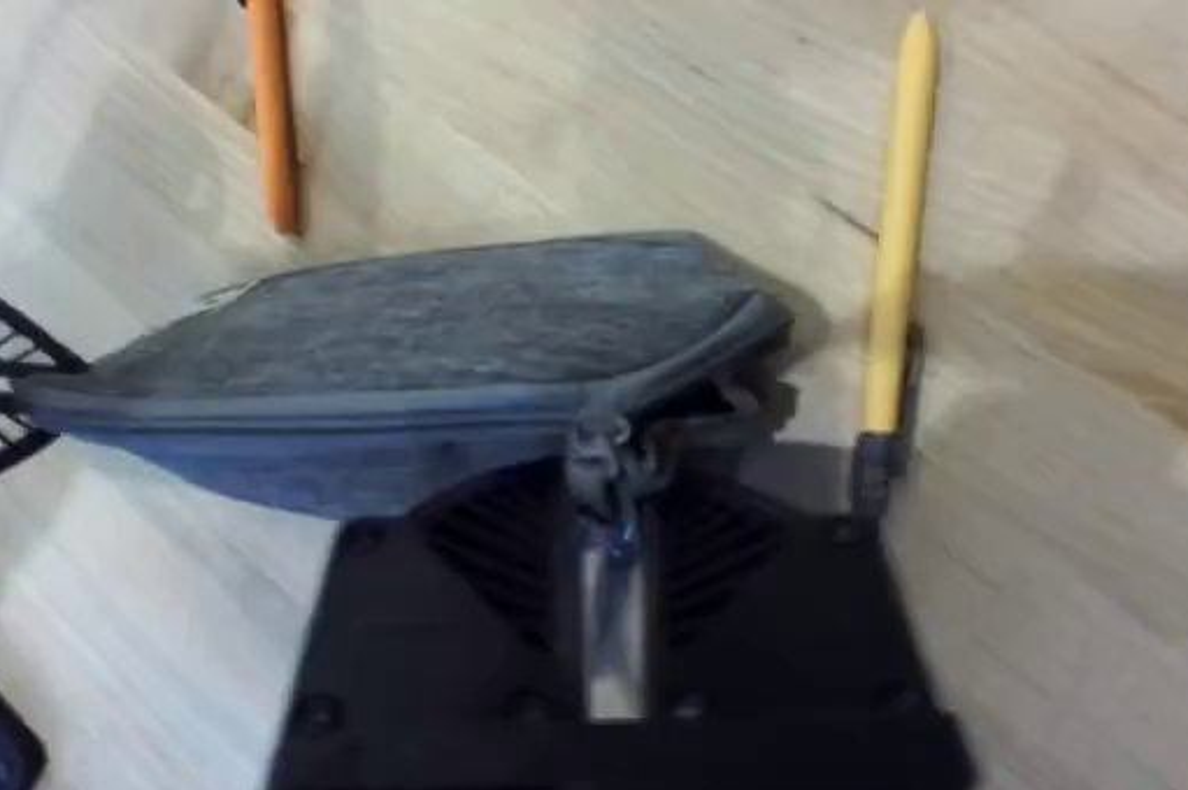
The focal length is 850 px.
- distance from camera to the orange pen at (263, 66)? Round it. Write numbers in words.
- Twelve inches
